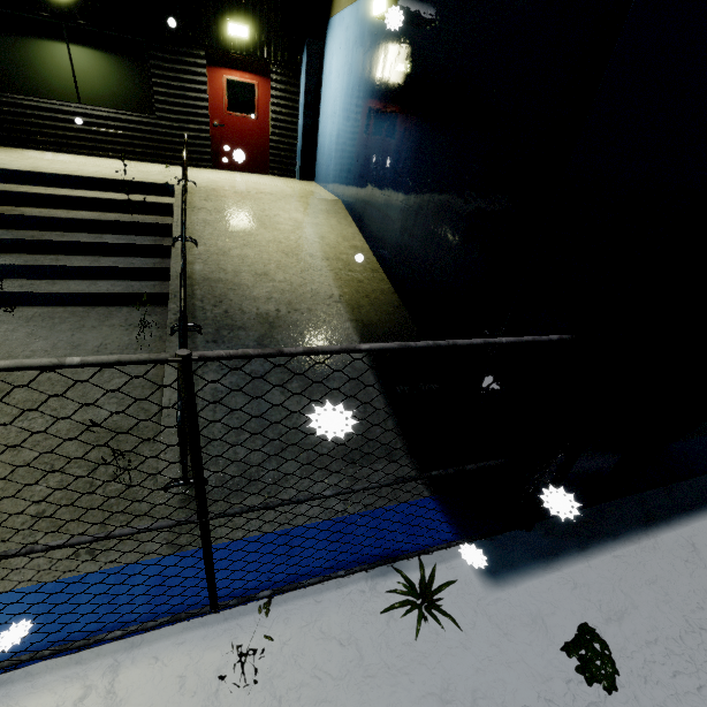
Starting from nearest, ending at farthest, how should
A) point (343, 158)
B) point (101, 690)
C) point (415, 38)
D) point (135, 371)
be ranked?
point (101, 690) → point (135, 371) → point (415, 38) → point (343, 158)

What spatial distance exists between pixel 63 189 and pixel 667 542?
10.3 metres

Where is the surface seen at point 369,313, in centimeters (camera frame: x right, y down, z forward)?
(24, -62, 574)

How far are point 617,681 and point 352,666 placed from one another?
1.82m

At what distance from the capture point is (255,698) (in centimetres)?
218

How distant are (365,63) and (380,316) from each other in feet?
16.4

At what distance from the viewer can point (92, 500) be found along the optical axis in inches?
122

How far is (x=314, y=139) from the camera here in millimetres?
10116

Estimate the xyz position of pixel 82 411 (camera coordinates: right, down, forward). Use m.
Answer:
(-2.89, 0.62, 3.93)

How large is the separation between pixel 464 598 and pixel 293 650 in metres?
1.34

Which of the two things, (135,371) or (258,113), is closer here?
(135,371)

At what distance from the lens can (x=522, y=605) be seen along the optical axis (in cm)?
285

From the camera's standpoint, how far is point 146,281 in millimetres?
6366

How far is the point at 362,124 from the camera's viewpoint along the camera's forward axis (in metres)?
7.28

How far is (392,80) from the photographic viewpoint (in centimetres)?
605

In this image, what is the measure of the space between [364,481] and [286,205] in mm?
6305

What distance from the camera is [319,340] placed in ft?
16.6

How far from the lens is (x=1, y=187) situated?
645 centimetres

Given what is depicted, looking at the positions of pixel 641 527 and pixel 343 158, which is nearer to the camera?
pixel 641 527

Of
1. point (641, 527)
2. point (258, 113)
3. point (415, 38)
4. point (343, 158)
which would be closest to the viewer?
point (641, 527)

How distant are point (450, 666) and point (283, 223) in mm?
6984

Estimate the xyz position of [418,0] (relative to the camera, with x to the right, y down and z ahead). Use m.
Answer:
(0.91, -4.93, 5.22)
